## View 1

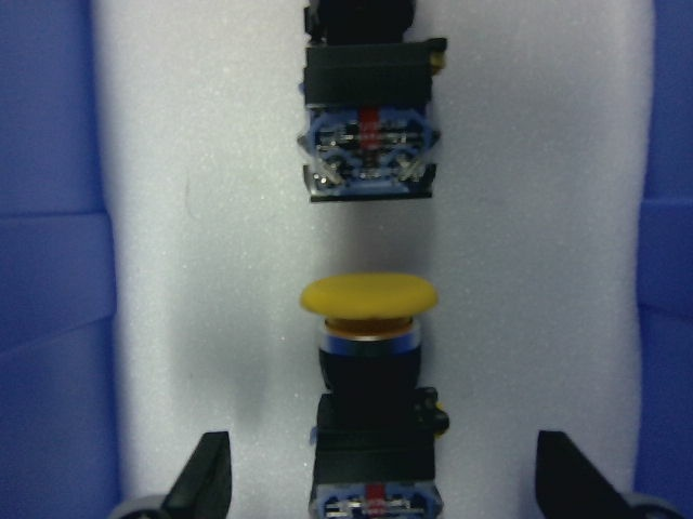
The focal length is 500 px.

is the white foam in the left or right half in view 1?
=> Right.
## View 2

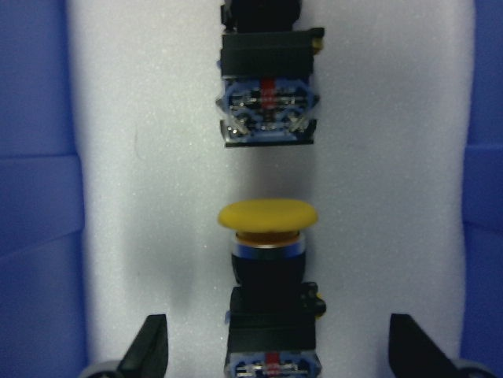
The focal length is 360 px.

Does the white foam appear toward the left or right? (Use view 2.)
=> Right.
